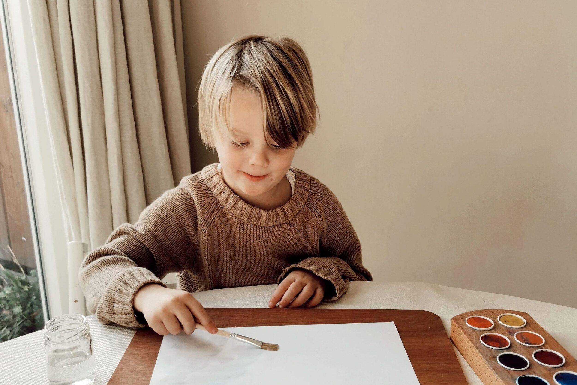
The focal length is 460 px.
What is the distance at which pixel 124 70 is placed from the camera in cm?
128

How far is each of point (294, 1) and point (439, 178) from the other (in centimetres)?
72

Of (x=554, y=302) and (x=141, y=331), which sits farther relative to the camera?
(x=554, y=302)

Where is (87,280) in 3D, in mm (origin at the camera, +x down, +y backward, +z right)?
(146, -764, -335)

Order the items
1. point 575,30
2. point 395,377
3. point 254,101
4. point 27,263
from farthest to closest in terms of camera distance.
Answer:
1. point 27,263
2. point 575,30
3. point 254,101
4. point 395,377

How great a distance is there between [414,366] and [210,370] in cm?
26

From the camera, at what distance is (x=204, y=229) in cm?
89

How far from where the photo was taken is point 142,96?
1345mm

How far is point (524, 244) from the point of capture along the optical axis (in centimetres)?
141

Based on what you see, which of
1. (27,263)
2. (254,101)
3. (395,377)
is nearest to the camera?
(395,377)

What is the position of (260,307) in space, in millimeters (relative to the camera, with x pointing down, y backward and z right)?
(186, -737, -46)

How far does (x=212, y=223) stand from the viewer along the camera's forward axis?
0.89m

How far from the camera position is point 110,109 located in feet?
4.09

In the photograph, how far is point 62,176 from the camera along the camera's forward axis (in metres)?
1.25

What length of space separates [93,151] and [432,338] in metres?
1.00

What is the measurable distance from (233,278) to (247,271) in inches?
1.2

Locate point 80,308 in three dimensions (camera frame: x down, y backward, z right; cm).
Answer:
(35, -136, -62)

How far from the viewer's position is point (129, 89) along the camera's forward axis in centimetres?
130

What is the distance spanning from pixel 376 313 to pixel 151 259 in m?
0.43

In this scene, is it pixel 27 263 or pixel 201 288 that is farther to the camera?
pixel 27 263

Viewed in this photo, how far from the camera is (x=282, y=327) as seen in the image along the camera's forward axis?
2.23ft

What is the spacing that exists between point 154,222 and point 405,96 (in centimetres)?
89

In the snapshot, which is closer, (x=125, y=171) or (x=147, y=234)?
(x=147, y=234)
